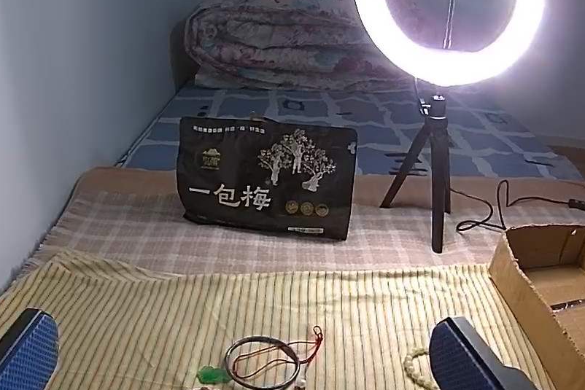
The black printed bag @ [243, 173] is the goal: which vertical direction on screen gets the tripod @ [434, 111] there? Answer in JSON.
Answer: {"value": "down"}
For a robot that picked up the black printed bag @ [243, 173], which way would it carry it to reach the tripod @ [434, 111], left or right in the frame? Answer in JSON.
Answer: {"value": "right"}
Fingers open to 9 cm. Is the black printed bag @ [243, 173] too wide for them? Answer in JSON.
Answer: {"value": true}
